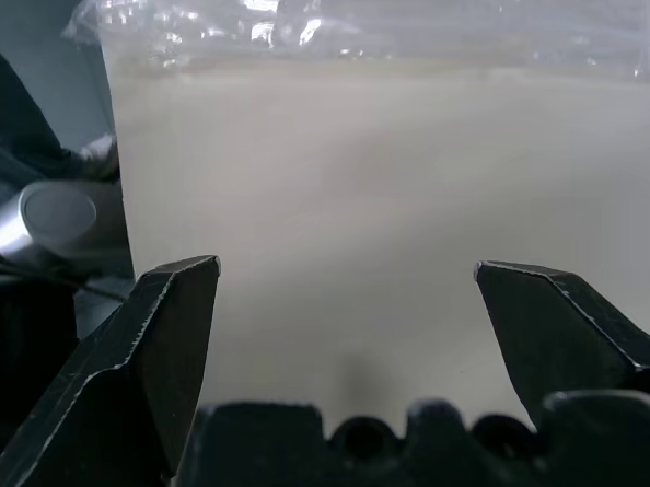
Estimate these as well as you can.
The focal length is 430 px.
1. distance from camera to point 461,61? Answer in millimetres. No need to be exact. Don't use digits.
two hundred millimetres
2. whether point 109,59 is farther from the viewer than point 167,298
yes
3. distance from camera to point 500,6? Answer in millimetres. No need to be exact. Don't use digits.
two hundred six millimetres
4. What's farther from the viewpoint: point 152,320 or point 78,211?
point 78,211
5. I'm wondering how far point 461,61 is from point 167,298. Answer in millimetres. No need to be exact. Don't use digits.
one hundred eighty-two millimetres
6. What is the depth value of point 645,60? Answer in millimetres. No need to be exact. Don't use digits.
one hundred eighty-six millimetres
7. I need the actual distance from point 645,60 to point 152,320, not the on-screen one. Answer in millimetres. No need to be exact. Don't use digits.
two hundred twenty-one millimetres
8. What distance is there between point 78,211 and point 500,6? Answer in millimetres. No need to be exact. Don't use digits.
three hundred sixty-four millimetres
